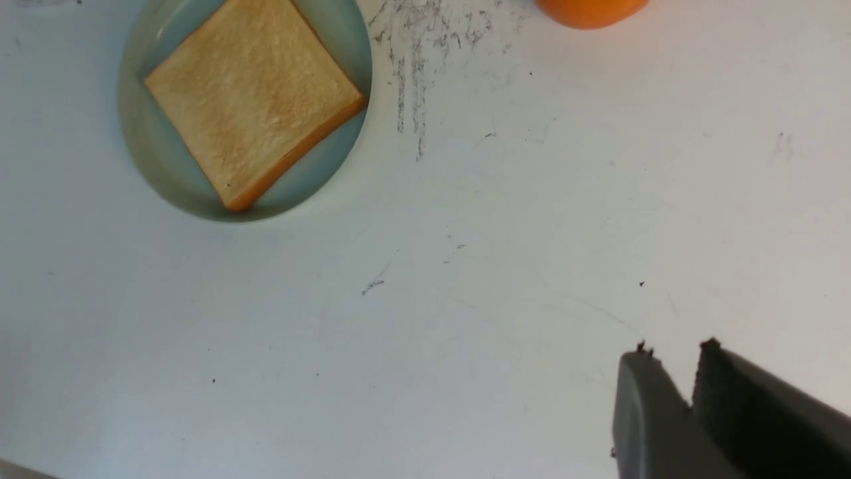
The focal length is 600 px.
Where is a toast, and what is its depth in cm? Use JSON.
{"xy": [255, 94], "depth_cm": 39.0}
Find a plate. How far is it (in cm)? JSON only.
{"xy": [169, 157], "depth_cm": 42.2}
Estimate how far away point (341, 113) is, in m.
0.377
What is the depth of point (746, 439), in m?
0.087
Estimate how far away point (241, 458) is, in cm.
40.6
